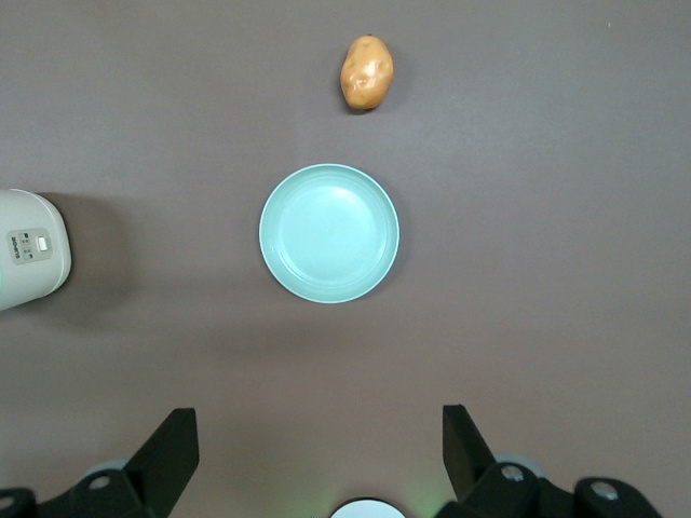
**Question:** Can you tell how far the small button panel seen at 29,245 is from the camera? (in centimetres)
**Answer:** 53.6 cm

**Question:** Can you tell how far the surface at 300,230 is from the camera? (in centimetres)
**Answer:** 60.1 cm

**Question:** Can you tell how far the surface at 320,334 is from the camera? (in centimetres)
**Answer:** 63.3 cm

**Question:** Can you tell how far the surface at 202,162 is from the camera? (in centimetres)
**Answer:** 60.1 cm

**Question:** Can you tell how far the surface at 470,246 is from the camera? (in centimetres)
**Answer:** 60.7 cm

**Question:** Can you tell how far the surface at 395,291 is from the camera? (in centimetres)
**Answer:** 62.0 cm

